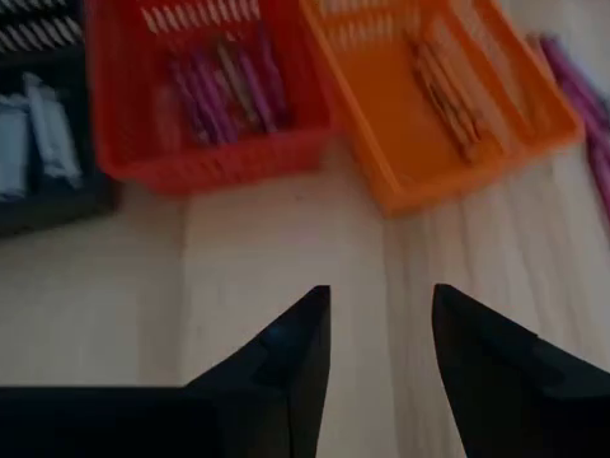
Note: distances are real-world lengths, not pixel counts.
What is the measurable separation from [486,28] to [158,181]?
211 millimetres

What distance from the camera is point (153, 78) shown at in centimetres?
27.9

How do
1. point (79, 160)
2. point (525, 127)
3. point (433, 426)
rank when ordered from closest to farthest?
point (433, 426) < point (525, 127) < point (79, 160)

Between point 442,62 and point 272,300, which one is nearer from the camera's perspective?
point 272,300

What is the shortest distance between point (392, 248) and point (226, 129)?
0.124 meters

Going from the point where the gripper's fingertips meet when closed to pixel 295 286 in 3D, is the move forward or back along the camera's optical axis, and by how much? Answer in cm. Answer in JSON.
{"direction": "forward", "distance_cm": 12.2}

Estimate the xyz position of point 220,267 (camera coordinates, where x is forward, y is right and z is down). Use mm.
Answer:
(235, -47, 22)

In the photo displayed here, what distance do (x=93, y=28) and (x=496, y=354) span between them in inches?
9.91

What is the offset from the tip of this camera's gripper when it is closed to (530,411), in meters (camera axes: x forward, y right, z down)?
(-0.051, 0.012, 0.007)

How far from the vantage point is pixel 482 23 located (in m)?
0.244

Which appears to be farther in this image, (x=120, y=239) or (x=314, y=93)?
(x=120, y=239)

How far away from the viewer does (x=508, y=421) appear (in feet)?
0.206

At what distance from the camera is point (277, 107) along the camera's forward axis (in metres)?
0.264

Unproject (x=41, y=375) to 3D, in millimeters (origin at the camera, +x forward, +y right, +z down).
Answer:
(216, -131, 73)

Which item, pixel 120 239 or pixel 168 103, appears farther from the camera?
pixel 168 103

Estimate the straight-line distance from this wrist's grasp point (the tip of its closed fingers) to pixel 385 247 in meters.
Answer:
0.132

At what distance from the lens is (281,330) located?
3.03 inches

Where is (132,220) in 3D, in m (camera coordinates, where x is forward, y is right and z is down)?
(0.246, -0.098, -0.005)

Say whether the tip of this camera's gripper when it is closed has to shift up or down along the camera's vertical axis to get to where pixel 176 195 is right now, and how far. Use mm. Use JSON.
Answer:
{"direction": "up", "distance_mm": 38}

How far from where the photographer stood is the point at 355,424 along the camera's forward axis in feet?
0.664

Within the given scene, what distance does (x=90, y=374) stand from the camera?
21.5 centimetres

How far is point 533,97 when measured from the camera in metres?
0.221

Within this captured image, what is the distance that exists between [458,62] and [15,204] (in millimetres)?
271

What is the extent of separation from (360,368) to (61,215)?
17.7 cm

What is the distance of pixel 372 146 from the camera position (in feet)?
0.640

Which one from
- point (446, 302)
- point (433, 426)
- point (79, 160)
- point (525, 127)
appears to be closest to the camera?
point (446, 302)

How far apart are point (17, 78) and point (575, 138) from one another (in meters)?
0.336
